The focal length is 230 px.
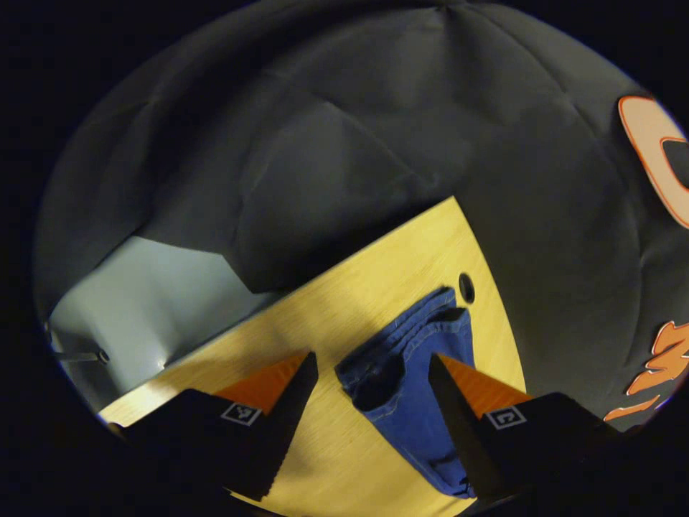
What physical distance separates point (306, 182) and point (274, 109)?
13.6 cm

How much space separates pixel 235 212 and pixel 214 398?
0.353 metres

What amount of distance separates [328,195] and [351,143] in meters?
0.100

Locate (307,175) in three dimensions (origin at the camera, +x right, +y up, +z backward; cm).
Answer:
(-5.6, 13.5, -31.1)

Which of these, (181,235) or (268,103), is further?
(181,235)

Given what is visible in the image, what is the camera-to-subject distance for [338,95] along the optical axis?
0.205 meters

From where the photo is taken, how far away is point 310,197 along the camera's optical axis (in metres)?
0.342

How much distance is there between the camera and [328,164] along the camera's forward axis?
0.977ft

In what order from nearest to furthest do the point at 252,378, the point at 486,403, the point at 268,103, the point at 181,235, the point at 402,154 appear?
the point at 486,403 < the point at 252,378 < the point at 268,103 < the point at 402,154 < the point at 181,235

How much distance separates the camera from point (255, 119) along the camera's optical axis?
0.719ft

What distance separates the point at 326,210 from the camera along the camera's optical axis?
0.362m

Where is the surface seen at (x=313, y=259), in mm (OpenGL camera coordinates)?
(-61, -2, -442)

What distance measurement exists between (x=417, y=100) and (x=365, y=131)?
0.082 meters

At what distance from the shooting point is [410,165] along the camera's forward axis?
0.963 feet

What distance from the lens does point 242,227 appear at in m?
0.391

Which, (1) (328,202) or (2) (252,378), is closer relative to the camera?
(2) (252,378)

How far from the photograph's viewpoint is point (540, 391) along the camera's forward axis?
0.406m

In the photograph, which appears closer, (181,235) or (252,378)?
(252,378)

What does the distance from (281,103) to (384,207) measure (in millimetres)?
238

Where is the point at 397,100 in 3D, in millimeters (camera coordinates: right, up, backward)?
(54, 213, -206)

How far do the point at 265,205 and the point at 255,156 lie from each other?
9.7 centimetres

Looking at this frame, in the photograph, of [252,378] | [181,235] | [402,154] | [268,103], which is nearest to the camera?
[252,378]

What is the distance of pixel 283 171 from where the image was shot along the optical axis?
0.303 meters
